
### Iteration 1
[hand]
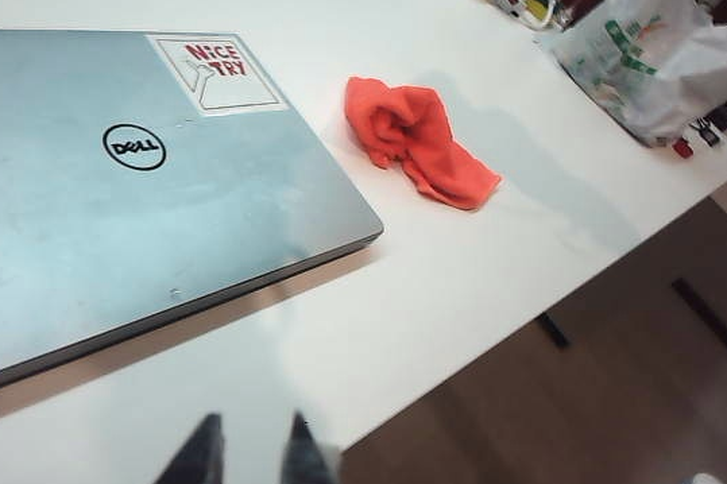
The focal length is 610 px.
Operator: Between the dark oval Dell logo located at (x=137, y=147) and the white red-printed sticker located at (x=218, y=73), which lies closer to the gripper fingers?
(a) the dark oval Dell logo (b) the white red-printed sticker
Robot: (a)

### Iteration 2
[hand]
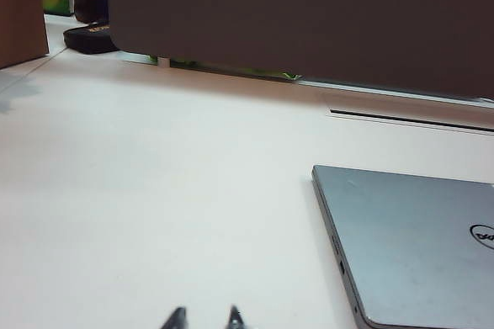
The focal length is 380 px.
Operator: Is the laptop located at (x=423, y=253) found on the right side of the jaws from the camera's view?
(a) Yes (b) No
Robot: (a)

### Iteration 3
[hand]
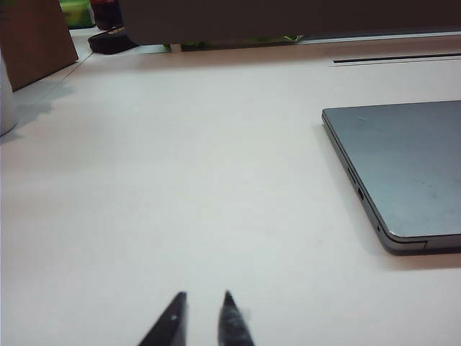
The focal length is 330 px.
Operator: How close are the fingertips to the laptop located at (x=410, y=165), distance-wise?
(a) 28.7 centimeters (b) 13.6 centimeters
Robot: (a)
